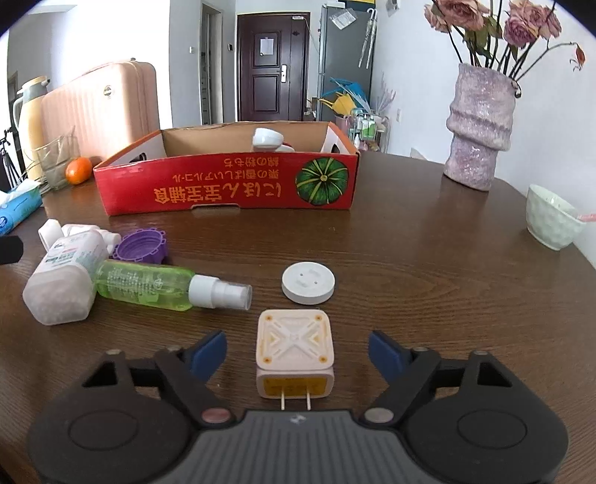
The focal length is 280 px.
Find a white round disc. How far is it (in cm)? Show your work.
Pixel: (308, 285)
Edges: (281, 283), (335, 283)
Span in pixels = 335 − 281 = 54 px
Real span ≈ 4.1 cm
Distance from the camera = focal length × real span ÷ span in pixels = 280 × 4.1 ÷ 54 = 21.3 cm
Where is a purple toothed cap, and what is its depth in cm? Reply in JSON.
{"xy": [140, 246], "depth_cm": 23.3}
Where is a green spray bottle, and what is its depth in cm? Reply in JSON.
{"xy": [148, 285], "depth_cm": 17.5}
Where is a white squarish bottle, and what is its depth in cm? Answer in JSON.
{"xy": [63, 282], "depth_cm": 15.5}
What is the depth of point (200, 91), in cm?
278.7
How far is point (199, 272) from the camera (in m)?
0.228
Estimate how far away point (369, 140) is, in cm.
175.3
